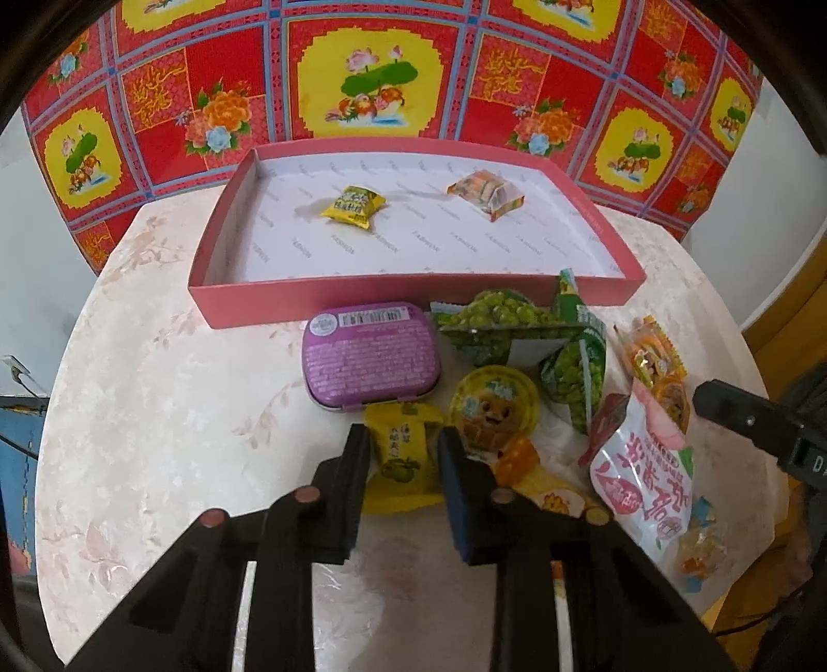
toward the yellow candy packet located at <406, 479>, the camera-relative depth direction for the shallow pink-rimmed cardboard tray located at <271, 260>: closer
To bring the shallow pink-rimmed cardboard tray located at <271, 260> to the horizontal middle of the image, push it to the right.
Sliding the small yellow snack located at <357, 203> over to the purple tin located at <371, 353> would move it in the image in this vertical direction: down.
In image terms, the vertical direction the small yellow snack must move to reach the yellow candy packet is down.
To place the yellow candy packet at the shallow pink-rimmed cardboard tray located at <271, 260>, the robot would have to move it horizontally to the left in the image.
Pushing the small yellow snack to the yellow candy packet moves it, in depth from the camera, closer
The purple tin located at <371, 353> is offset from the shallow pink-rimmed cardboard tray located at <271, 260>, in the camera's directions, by 7 cm right, 6 cm down and 4 cm back.
